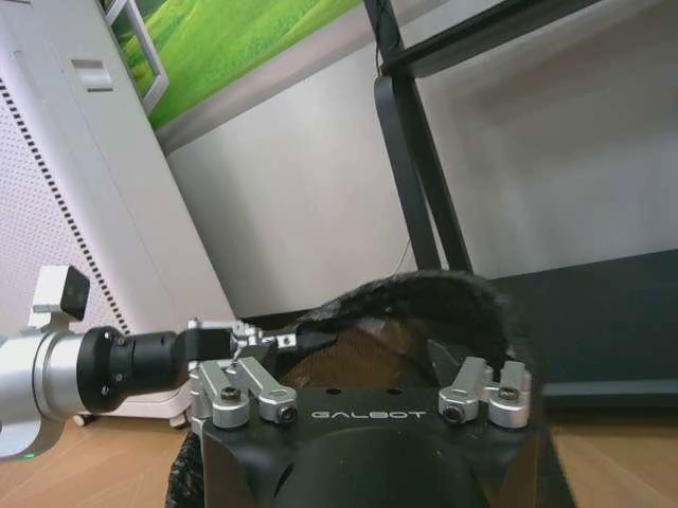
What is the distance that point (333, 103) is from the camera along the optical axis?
1.053 meters

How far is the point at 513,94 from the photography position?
0.856 meters

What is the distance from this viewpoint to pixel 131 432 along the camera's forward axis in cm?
109.6

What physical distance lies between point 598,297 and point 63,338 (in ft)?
2.634

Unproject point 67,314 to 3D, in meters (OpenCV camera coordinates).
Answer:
(-0.221, 0.047, 0.340)

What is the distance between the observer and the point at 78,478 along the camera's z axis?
0.967 m

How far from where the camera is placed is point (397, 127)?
0.722 m

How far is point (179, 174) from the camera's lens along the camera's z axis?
55.07 inches

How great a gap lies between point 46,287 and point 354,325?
255mm

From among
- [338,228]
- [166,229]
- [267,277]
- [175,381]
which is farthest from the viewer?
[267,277]

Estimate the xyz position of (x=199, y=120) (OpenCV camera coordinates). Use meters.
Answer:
(-0.417, -0.428, 1.275)

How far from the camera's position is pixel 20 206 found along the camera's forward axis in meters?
0.925

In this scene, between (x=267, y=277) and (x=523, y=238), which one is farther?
(x=267, y=277)

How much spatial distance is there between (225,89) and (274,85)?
0.175m

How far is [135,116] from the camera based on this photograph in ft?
3.321

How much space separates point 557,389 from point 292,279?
35.41 inches

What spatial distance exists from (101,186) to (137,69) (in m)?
0.617

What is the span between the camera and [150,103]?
4.406 ft

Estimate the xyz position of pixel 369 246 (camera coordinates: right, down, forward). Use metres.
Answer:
(0.096, -0.034, 1.159)

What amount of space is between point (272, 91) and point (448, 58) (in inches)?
21.66

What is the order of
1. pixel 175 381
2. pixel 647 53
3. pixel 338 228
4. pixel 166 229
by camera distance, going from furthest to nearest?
pixel 338 228
pixel 166 229
pixel 647 53
pixel 175 381

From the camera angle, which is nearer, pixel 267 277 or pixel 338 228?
pixel 338 228

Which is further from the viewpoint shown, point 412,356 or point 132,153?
point 132,153
